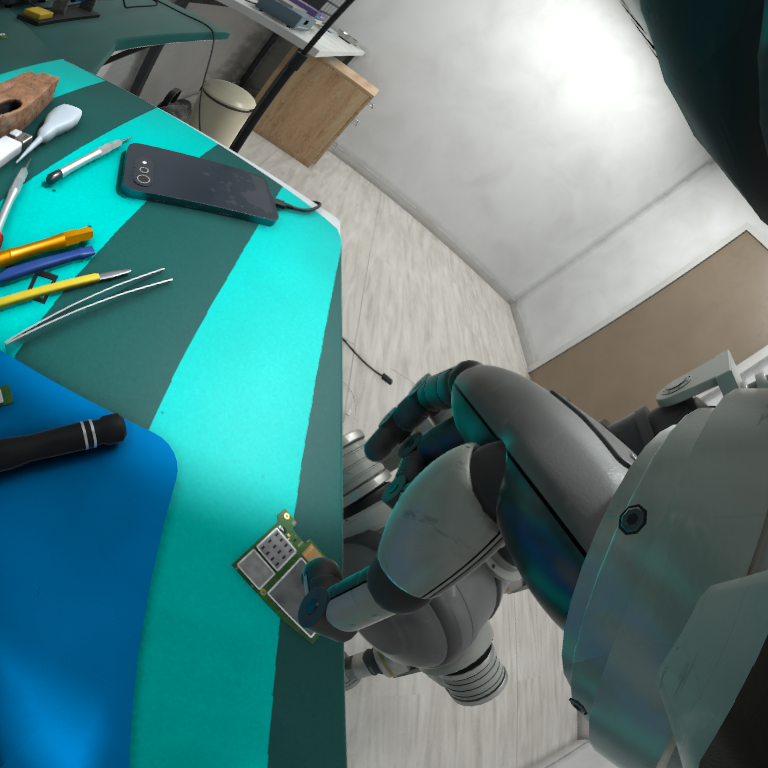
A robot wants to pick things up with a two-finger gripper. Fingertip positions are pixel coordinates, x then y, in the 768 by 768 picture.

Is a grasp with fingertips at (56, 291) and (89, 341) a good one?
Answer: Yes

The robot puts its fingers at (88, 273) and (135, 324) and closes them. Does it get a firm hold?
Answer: Yes

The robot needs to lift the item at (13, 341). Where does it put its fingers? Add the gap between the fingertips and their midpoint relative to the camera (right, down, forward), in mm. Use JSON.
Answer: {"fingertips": [[81, 288], [105, 324]], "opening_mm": 31, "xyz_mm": [-169, -45, 175]}

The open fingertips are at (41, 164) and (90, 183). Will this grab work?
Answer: Yes

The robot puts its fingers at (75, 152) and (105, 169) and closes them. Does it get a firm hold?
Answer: Yes

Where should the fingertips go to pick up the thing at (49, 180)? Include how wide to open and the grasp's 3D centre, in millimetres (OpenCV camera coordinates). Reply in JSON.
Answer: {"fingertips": [[69, 151], [102, 175]], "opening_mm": 44, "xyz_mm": [-237, -176, 203]}

